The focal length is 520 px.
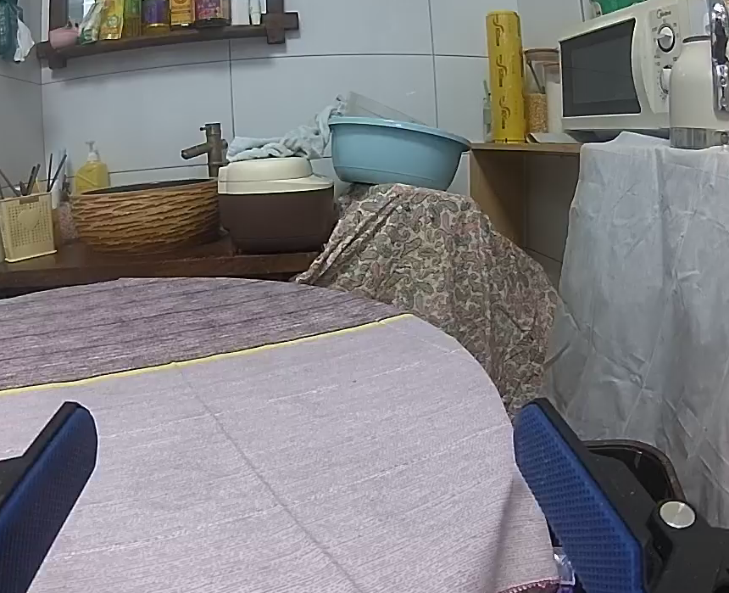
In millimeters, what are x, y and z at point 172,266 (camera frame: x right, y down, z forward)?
(-383, -57, 994)

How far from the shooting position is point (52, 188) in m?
1.254

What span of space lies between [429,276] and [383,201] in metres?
0.179

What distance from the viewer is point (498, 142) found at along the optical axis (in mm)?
1302

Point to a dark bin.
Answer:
(634, 452)

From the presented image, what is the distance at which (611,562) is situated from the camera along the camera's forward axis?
0.076m

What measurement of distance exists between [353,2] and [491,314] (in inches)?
37.63

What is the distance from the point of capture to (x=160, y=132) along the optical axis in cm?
135.1

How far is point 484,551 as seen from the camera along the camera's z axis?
0.853ft

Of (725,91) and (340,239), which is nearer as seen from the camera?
(725,91)

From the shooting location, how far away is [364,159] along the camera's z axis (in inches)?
44.13

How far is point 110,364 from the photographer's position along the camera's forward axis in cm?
49.3

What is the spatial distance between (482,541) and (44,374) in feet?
1.436

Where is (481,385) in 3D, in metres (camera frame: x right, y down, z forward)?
(0.105, 0.080, 0.456)

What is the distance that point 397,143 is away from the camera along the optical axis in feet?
3.550

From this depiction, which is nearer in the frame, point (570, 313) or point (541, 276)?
point (570, 313)

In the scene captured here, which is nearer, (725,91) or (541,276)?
(725,91)

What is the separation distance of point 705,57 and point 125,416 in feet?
2.668
